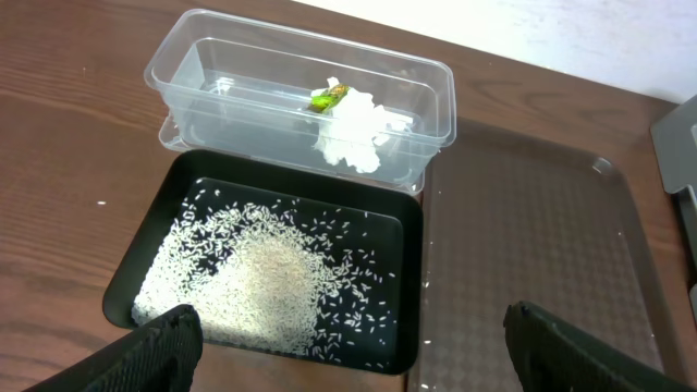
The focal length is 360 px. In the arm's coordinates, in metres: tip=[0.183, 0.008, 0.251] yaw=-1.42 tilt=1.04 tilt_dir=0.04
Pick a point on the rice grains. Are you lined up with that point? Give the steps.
Rice grains: pixel (263, 285)
Spot straight below the gripper: (293, 390)
Gap right in the picture ~ -0.039 m
Gap up in the picture ~ 0.091 m
Picture right, in the arm's axes = (cos(yaw), sin(yaw)) = (cos(-1.42), sin(-1.42)) = (0.150, -0.989)
Picture up, in the arm's axes = (-sin(yaw), cos(yaw)) = (0.989, 0.150)
Move = gap right * picture right + gap up * picture up = -0.039 * (0.150, -0.989) + 0.091 * (0.989, 0.150) = (0.084, 0.052) m
Target = tip + move = (0.183, 0.008) + (0.084, 0.052) = (0.267, 0.060) m
Length of the move = sqrt(0.084**2 + 0.052**2) = 0.099 m
Lined up (within 0.02 m)? 0.099 >= 0.02, so no
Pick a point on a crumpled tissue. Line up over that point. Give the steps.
Crumpled tissue: pixel (354, 134)
Spot straight below the gripper: (293, 390)
Gap right in the picture ~ 0.037 m
Gap up in the picture ~ 0.228 m
Picture right, in the arm's axes = (cos(yaw), sin(yaw)) = (cos(-1.42), sin(-1.42)) = (0.150, -0.989)
Picture up, in the arm's axes = (-sin(yaw), cos(yaw)) = (0.989, 0.150)
Move = gap right * picture right + gap up * picture up = 0.037 * (0.150, -0.989) + 0.228 * (0.989, 0.150) = (0.231, -0.002) m
Target = tip + move = (0.183, 0.008) + (0.231, -0.002) = (0.414, 0.006) m
Length of the move = sqrt(0.231**2 + (-0.002)**2) = 0.231 m
Lined up to begin with (within 0.02 m)? 0.231 >= 0.02, so no
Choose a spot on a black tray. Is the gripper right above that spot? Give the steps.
Black tray: pixel (139, 273)
Spot straight below the gripper: (293, 390)
Gap right in the picture ~ -0.154 m
Gap up in the picture ~ 0.094 m
Picture right, in the arm's axes = (cos(yaw), sin(yaw)) = (cos(-1.42), sin(-1.42)) = (0.150, -0.989)
Picture up, in the arm's axes = (-sin(yaw), cos(yaw)) = (0.989, 0.150)
Move = gap right * picture right + gap up * picture up = -0.154 * (0.150, -0.989) + 0.094 * (0.989, 0.150) = (0.070, 0.166) m
Target = tip + move = (0.183, 0.008) + (0.070, 0.166) = (0.253, 0.174) m
Length of the move = sqrt(0.070**2 + 0.166**2) = 0.180 m
Lined up (within 0.02 m)? 0.180 >= 0.02, so no
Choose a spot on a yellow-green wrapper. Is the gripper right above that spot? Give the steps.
Yellow-green wrapper: pixel (328, 99)
Spot straight below the gripper: (293, 390)
Gap right in the picture ~ 0.006 m
Gap up in the picture ~ 0.250 m
Picture right, in the arm's axes = (cos(yaw), sin(yaw)) = (cos(-1.42), sin(-1.42)) = (0.150, -0.989)
Picture up, in the arm's axes = (-sin(yaw), cos(yaw)) = (0.989, 0.150)
Move = gap right * picture right + gap up * picture up = 0.006 * (0.150, -0.989) + 0.250 * (0.989, 0.150) = (0.248, 0.032) m
Target = tip + move = (0.183, 0.008) + (0.248, 0.032) = (0.431, 0.040) m
Length of the move = sqrt(0.248**2 + 0.032**2) = 0.250 m
Lined up (within 0.02 m)? 0.250 >= 0.02, so no
